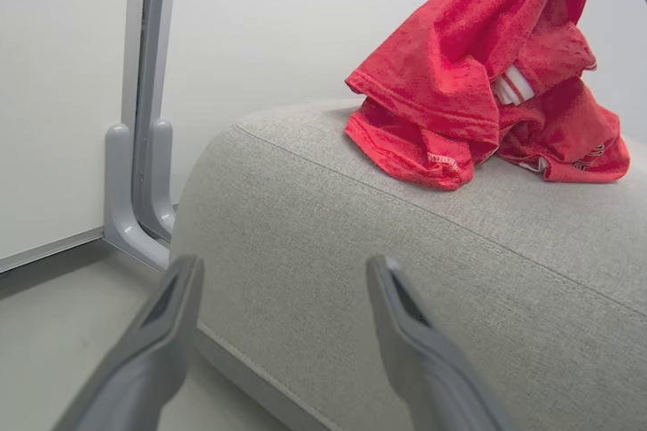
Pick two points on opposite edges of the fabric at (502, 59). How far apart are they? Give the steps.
True size ≈ 19.2 cm
Opposite edges: (358, 67), (593, 55)
Size in pixels = √((593 - 358)² + (67 - 55)²) = 235 px
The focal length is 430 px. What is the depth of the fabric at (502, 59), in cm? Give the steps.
Depth = focal length × true size / size in pixels = 430 × 19.2 / 235 = 35.1 cm
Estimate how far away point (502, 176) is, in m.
0.356
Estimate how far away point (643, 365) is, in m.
0.252
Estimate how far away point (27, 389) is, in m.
0.489
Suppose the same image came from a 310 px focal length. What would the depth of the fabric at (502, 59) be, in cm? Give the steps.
Depth = focal length × true size / size in pixels = 310 × 19.2 / 235 = 25.3 cm
